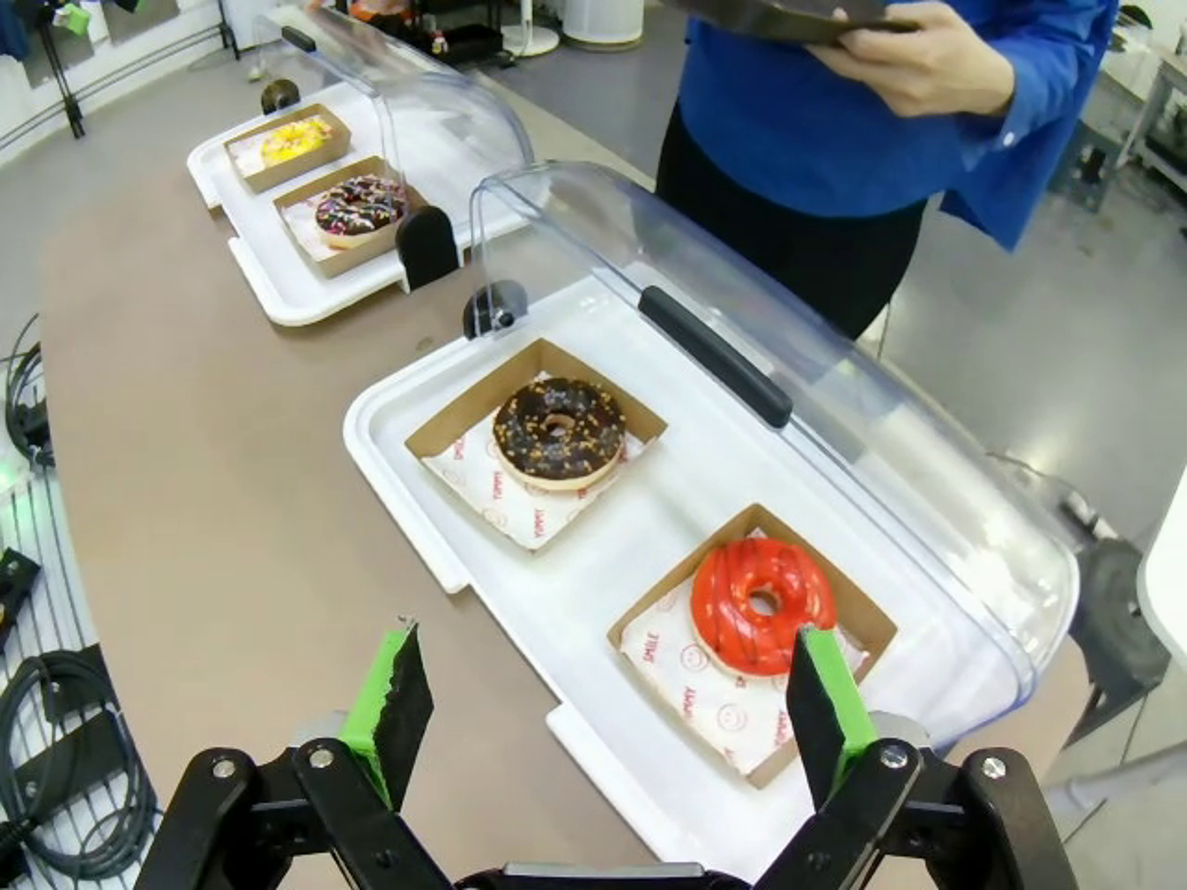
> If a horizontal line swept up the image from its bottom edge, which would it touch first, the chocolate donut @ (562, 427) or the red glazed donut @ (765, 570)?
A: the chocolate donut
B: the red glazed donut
B
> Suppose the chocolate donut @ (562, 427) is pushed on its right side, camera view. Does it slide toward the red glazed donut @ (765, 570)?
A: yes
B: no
B
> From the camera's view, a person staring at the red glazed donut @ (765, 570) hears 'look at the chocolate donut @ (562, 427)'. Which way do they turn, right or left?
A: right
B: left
B
